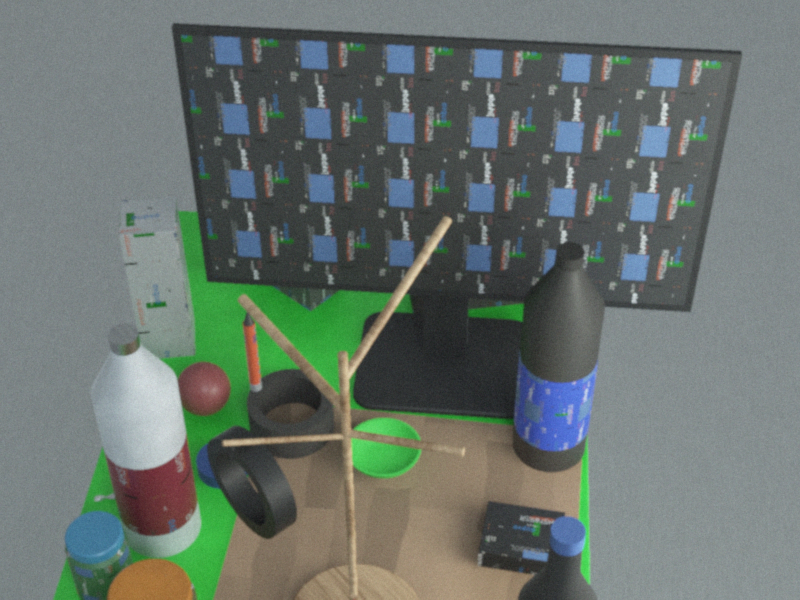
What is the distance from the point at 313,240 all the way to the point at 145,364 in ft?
1.046

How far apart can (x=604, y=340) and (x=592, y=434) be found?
0.257 m

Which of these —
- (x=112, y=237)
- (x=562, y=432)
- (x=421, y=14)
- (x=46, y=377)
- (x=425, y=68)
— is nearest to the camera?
(x=425, y=68)

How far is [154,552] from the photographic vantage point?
4.963ft

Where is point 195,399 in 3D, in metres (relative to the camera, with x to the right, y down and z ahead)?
(-0.246, 0.120, 1.629)

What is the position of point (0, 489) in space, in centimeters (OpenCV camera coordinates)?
(-73.5, 34.9, 249.3)

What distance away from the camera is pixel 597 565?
236.7cm

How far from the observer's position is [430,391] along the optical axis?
5.535 ft

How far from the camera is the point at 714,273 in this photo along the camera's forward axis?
2912 millimetres

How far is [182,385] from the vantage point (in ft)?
5.365

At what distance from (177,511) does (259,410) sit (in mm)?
182

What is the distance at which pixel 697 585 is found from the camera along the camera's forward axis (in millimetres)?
2336

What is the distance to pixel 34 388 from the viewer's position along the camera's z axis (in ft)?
8.779

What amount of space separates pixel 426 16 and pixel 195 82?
228.2 centimetres

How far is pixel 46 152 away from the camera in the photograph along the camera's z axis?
10.594 ft

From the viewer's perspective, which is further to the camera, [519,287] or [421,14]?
[421,14]

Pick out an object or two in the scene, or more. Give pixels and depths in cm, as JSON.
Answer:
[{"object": "bottle", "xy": [557, 364], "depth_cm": 147.6}]

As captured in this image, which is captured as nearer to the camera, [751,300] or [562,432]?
[562,432]
